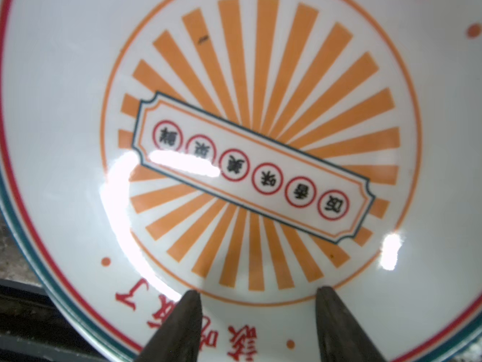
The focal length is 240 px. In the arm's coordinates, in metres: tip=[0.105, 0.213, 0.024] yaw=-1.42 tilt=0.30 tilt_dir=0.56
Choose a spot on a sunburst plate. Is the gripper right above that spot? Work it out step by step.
Sunburst plate: at (270, 98)
Going straight down, the gripper lands at: (261, 277)
Offset right in the picture ≈ 0.003 m
Offset up in the picture ≈ 0.072 m
Picture right, in the arm's axes = (cos(yaw), sin(yaw)) = (cos(-1.42), sin(-1.42)) = (0.150, -0.989)
Picture up, in the arm's axes = (-sin(yaw), cos(yaw)) = (0.989, 0.150)
Move = offset right * picture right + offset up * picture up = 0.003 * (0.150, -0.989) + 0.072 * (0.989, 0.150) = (0.072, 0.008) m
Target = tip + move = (0.105, 0.213) + (0.072, 0.008) = (0.177, 0.221) m
Length of the move = sqrt(0.072^2 + 0.008^2) = 0.072 m
Lined up (within 0.02 m)? 0.072 >= 0.02, so no
